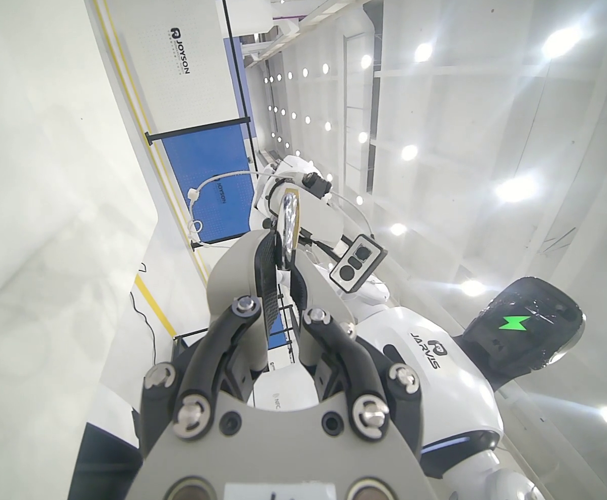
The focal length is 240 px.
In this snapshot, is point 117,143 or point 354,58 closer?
point 117,143

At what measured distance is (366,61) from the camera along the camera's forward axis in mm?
9279

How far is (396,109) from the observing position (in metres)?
8.82

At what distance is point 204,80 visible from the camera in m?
2.51

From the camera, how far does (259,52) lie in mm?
11280

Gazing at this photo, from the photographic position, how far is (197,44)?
2298 millimetres

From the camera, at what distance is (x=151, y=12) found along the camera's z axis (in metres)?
2.04

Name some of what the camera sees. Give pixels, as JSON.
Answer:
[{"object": "lock", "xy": [288, 215]}]

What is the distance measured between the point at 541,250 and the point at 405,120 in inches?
224.68

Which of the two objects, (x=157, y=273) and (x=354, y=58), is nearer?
(x=157, y=273)

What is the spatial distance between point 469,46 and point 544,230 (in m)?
5.05

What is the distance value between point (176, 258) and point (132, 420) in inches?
93.10

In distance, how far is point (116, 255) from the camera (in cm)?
37.4

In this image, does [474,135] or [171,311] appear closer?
[171,311]

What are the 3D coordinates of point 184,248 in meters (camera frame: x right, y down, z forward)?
(-1.679, -0.017, 3.298)

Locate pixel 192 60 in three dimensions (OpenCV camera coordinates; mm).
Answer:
(-1132, -1960, 2370)

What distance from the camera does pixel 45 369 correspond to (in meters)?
0.20

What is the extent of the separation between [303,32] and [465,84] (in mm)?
8039
